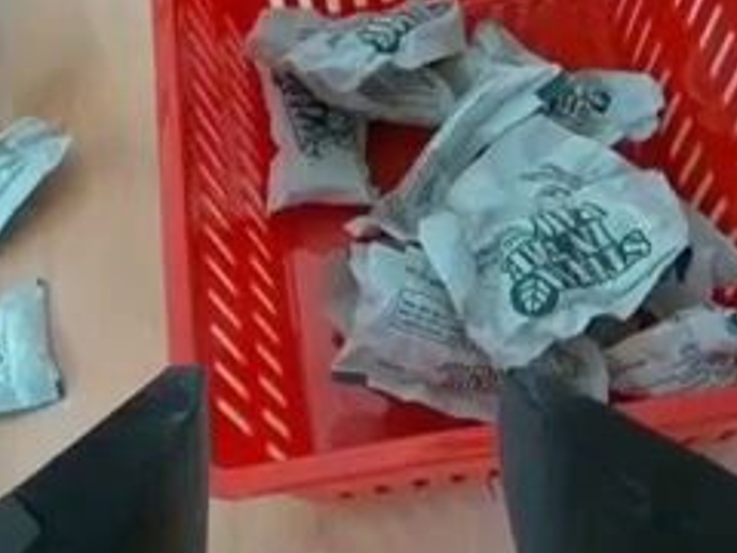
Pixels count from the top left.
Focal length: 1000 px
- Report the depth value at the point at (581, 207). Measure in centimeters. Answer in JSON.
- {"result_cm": 19.9}
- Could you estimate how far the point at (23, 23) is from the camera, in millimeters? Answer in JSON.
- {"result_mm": 279}
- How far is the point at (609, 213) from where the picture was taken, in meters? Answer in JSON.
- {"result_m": 0.196}
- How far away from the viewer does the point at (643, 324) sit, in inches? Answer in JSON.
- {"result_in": 7.8}
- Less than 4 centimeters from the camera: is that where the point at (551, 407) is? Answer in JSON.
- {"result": false}
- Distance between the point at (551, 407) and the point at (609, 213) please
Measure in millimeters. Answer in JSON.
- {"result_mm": 108}
